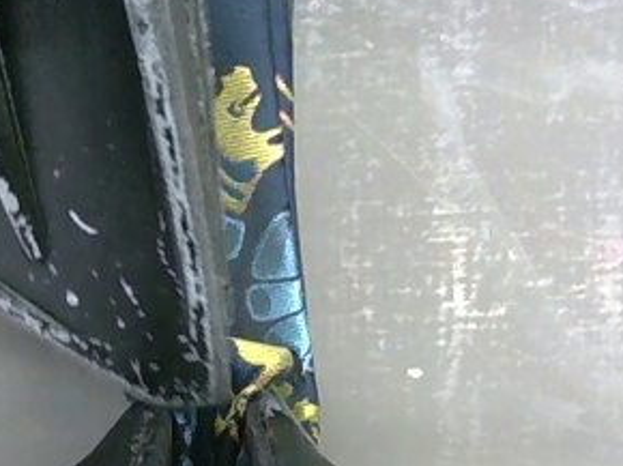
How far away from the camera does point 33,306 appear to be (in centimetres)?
11.3

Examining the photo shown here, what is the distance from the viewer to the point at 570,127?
17.6cm

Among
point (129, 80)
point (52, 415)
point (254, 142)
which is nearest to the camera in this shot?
point (129, 80)

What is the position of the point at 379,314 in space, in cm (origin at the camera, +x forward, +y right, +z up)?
(17.5, 1.3, -1.7)

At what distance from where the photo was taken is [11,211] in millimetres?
105

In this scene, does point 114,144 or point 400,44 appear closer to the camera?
point 114,144

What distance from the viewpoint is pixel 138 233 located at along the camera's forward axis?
10.8 centimetres

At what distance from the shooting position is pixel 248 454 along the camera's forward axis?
0.401 feet

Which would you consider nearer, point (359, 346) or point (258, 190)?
point (258, 190)

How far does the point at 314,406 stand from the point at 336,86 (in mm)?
65

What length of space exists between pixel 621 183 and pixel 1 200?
0.124 meters

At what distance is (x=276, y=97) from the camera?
153 mm

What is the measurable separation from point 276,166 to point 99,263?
0.050 meters

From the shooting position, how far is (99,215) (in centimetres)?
10.6

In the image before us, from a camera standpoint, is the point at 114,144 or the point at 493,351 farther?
the point at 493,351

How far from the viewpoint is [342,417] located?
176 mm

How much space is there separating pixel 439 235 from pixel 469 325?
0.020m

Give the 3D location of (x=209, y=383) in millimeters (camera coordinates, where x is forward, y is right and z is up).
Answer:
(122, -15, -22)

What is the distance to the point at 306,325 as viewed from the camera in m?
0.165

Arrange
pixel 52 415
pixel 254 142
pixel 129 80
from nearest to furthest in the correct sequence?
pixel 129 80
pixel 254 142
pixel 52 415

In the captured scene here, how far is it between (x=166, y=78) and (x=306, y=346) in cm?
8.4

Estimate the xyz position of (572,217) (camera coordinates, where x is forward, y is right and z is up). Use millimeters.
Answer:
(176, 52, 3)

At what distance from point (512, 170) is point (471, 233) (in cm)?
1.5
